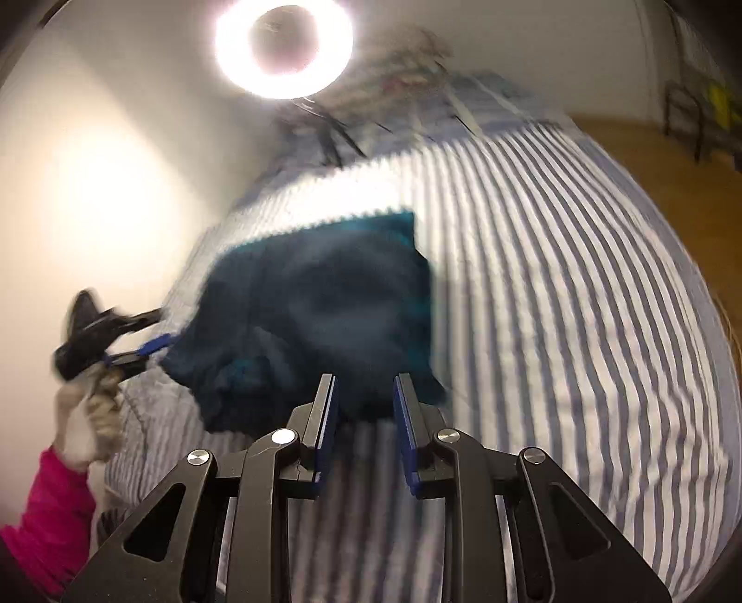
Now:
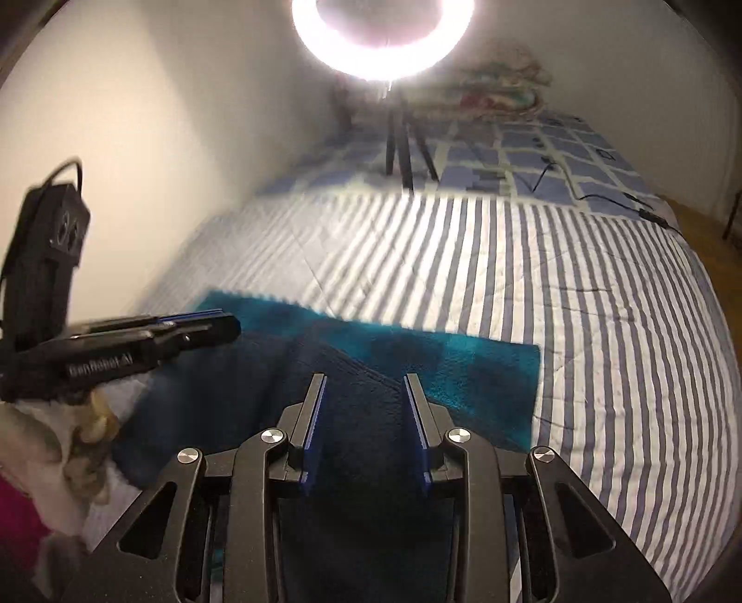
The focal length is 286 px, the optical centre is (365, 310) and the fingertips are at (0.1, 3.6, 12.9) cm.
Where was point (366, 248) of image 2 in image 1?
[317, 213]
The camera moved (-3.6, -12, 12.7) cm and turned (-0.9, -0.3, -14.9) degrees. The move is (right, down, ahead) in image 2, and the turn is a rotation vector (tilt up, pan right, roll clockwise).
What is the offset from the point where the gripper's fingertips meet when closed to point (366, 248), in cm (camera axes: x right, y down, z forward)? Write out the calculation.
Match in image 1: (317, 213)
Lens distortion: too large to triangulate
Depth ≈ 35.7 cm
Right of the camera ≈ 0.2 cm
Down from the camera ≈ -7.9 cm
From the fingertips = (right, down, depth) - fingertips = (0.2, -7.9, 35.7) - (0.1, 3.6, 12.9) = (0.1, -11.5, 22.8) cm
Between the fingers? no
